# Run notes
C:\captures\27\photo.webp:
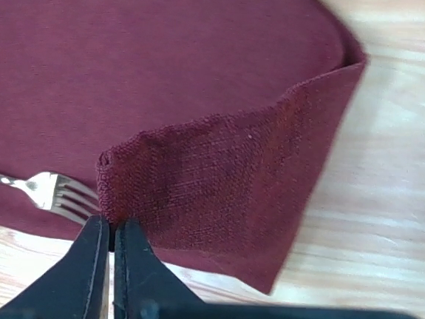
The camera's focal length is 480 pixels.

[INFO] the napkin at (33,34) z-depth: 27.7 centimetres
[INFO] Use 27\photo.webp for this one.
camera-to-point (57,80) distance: 27.4 centimetres
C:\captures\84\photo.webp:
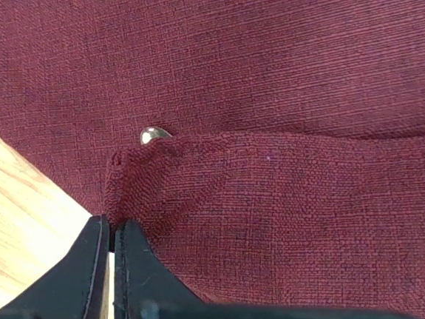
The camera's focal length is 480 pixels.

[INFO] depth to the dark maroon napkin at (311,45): 17.3 centimetres
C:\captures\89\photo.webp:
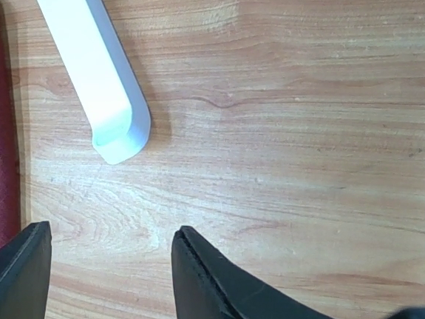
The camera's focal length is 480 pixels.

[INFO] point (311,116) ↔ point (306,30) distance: 4.0 centimetres
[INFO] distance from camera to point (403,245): 23.9 centimetres
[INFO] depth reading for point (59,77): 29.2 centimetres
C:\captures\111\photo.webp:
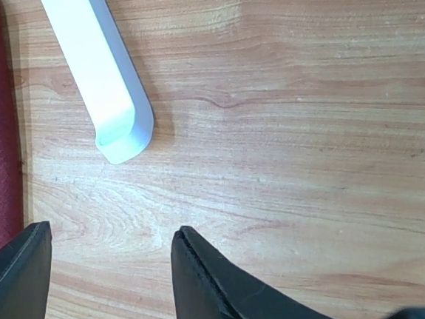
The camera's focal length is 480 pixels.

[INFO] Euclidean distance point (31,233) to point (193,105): 15.8 centimetres
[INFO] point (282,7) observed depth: 24.2 centimetres
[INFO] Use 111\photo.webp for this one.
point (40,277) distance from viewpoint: 12.0 centimetres
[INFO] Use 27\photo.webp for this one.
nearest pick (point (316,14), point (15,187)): point (316,14)
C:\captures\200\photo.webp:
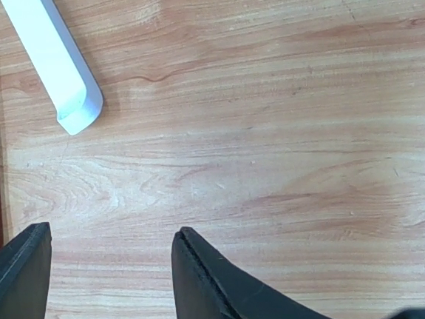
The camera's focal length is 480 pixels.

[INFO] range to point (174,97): 31.9 centimetres
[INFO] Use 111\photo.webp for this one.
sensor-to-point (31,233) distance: 12.1 centimetres
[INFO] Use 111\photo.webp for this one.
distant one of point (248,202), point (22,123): point (22,123)
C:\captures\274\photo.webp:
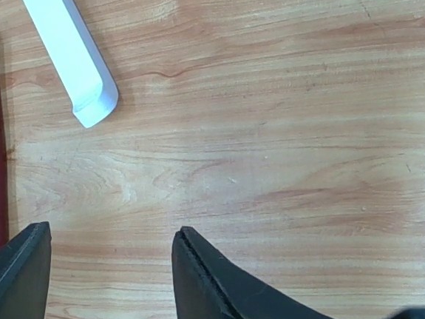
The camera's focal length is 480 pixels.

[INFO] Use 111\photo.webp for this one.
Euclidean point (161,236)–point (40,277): 16.8 centimetres
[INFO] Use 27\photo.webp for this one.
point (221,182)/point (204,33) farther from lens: point (204,33)
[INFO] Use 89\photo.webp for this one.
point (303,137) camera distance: 24.7 centimetres
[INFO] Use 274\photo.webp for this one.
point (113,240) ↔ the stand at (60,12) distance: 17.2 centimetres
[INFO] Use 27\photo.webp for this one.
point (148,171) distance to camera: 14.1 centimetres
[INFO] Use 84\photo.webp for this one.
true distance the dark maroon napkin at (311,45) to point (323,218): 5.8 centimetres
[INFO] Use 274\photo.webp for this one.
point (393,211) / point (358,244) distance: 2.6 centimetres
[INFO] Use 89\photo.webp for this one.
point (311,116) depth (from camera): 24.4 centimetres
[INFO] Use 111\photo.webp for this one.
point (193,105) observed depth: 26.6 centimetres
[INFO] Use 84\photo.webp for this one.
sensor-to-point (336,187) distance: 16.8 centimetres
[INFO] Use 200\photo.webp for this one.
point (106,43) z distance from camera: 33.2 centimetres
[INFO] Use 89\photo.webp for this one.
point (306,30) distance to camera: 23.9 centimetres
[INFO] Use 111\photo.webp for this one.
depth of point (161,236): 28.6 centimetres
